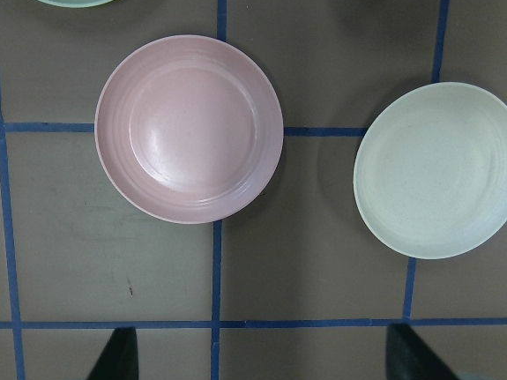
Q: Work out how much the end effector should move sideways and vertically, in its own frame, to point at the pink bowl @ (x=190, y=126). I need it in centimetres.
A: Left 5.3 centimetres, up 9.4 centimetres
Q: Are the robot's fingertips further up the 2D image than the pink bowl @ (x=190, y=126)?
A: No
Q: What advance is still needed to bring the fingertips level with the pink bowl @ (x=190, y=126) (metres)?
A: 0.308 metres
